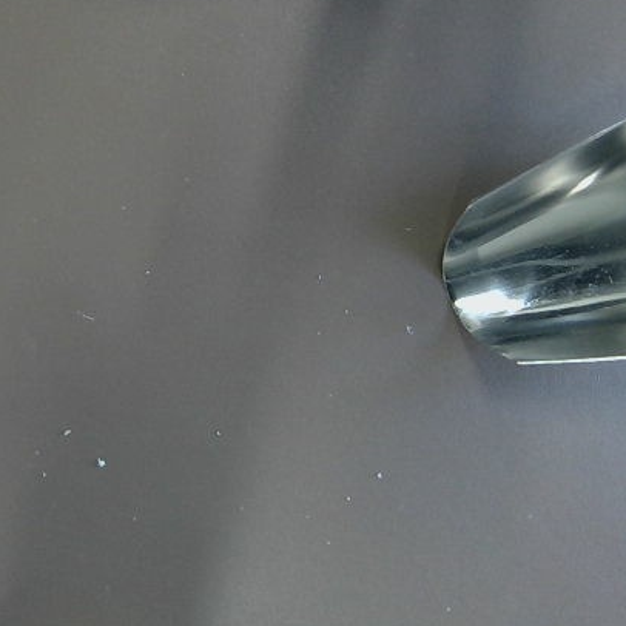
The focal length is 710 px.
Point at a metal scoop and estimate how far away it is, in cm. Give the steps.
Location: (614, 261)
Endpoints: (587, 139), (598, 361)
Apparent size = sqrt((598 - 587)^2 + (361 - 139)^2) = 222 px
Actual size: about 9.1 cm
Distance = focal length * actual size / apparent size = 710 * 9.1 / 222 = 29.1 cm
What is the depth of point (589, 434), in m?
0.305
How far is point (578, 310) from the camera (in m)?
0.293
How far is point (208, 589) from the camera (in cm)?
30.3
